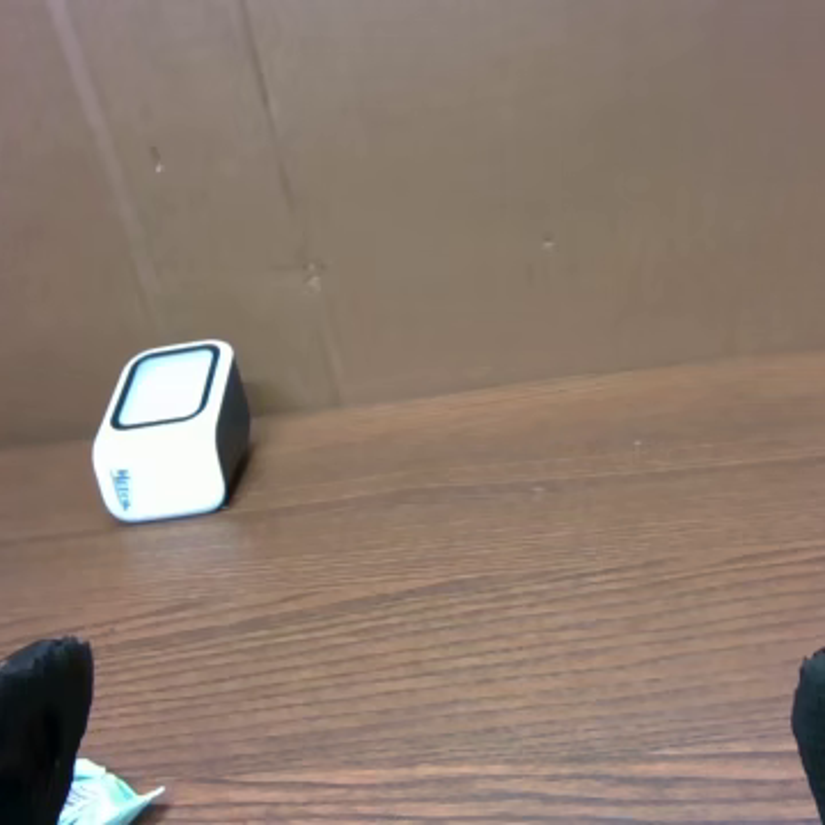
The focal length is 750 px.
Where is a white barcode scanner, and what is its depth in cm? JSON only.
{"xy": [170, 443], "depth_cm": 50.5}
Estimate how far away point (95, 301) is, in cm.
64.0
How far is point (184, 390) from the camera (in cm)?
54.1
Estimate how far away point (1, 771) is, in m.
0.079
